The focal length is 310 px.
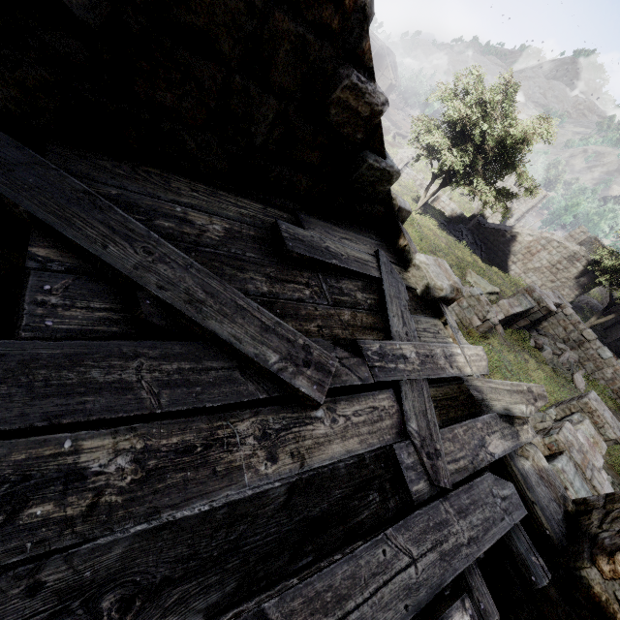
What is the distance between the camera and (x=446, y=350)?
3350 mm

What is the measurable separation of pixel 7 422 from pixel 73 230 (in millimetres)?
985

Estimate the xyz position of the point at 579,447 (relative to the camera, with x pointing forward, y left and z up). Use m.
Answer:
(7.14, -6.22, -3.16)

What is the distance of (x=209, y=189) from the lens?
2.67 metres

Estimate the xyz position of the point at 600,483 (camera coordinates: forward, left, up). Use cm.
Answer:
(661, -619, -371)

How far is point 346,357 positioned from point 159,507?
1.40 meters

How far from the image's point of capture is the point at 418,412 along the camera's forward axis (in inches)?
97.3

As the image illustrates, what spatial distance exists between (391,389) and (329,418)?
2.39ft

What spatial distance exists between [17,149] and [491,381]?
14.3 ft

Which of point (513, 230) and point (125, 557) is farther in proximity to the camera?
point (513, 230)

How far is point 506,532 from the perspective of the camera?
90.2 inches

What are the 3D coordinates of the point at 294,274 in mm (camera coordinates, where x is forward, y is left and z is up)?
(2678, 130, 305)

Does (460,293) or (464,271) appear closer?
(460,293)

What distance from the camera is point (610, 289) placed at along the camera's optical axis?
23141 millimetres

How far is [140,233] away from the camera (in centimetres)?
185

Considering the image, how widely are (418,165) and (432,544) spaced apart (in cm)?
4595

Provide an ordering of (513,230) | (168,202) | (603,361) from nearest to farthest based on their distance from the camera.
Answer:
(168,202)
(603,361)
(513,230)

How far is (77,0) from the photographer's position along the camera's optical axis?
159 centimetres

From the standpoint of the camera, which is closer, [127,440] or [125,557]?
[125,557]

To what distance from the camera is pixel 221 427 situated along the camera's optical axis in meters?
1.55

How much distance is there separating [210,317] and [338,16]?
219 cm

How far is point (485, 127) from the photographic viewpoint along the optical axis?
19016 mm

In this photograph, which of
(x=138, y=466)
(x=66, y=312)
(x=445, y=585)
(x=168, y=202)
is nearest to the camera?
(x=138, y=466)
